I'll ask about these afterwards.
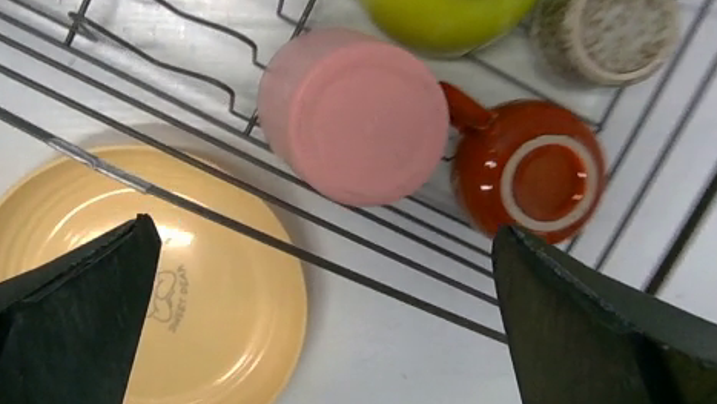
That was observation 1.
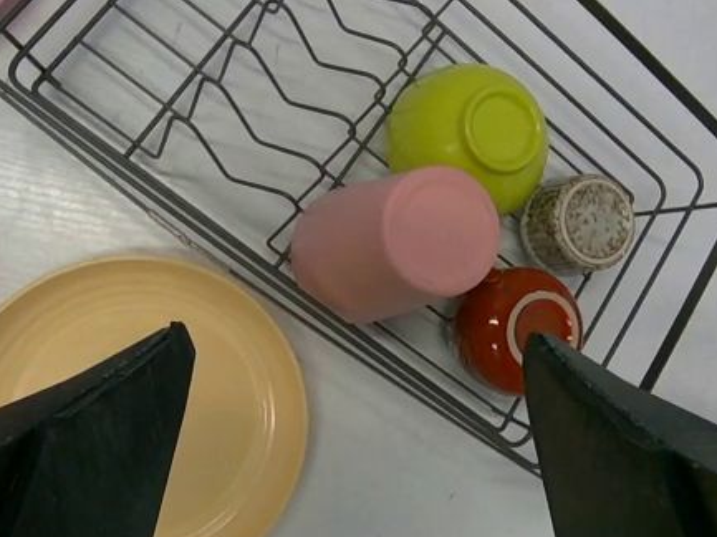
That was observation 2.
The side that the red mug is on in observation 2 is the right.
